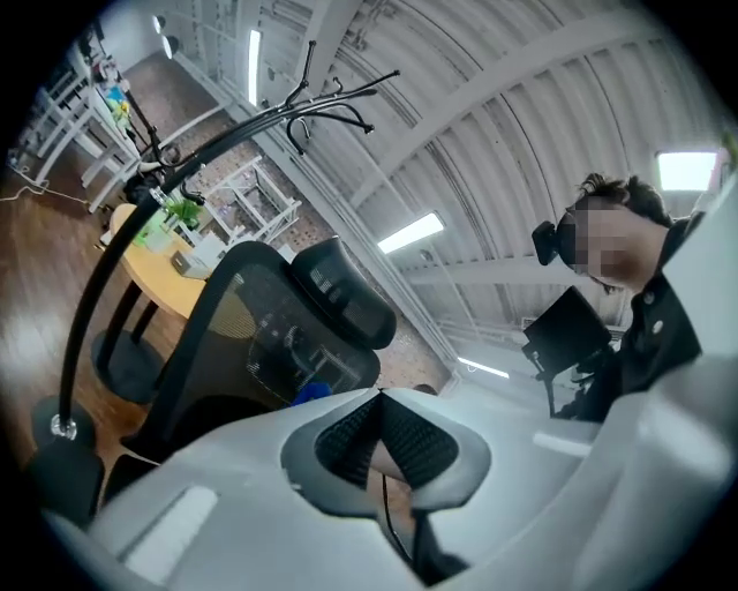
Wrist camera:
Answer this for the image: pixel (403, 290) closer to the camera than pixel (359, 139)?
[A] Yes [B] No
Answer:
[B] No
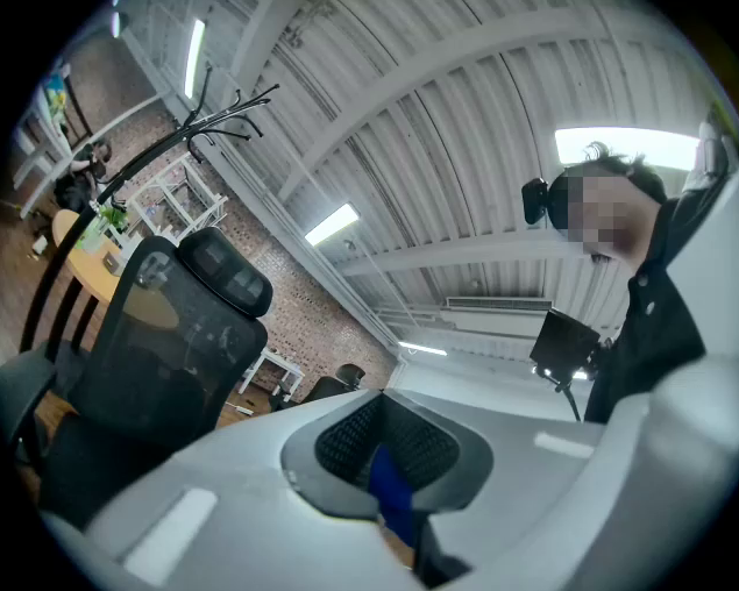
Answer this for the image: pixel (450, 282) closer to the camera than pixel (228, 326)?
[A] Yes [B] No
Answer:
[B] No
